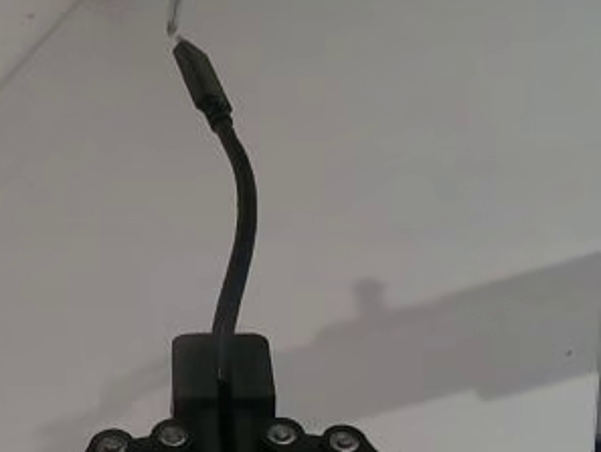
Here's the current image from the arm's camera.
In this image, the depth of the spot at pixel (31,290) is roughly 50.3 cm.
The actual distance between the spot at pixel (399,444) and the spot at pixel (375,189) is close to 19.2 cm.
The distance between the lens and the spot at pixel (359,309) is 40.5 cm.
